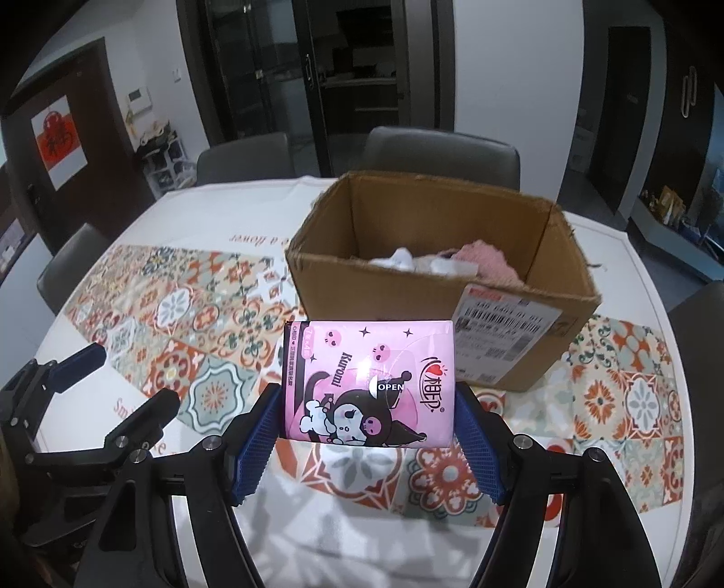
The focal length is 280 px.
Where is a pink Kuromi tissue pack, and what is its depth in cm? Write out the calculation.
Pixel: (369, 385)
Endpoints: (367, 446), (369, 321)
Apparent span = sqrt((369 - 367)^2 + (446 - 321)^2) = 125 px
Actual span: about 4.8 cm
Depth = focal length * actual span / apparent span = 280 * 4.8 / 125 = 10.8 cm
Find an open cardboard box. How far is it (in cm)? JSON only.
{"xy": [534, 348], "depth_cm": 19.5}
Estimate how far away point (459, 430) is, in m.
0.10
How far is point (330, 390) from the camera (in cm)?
10.3
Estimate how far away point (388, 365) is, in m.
0.10
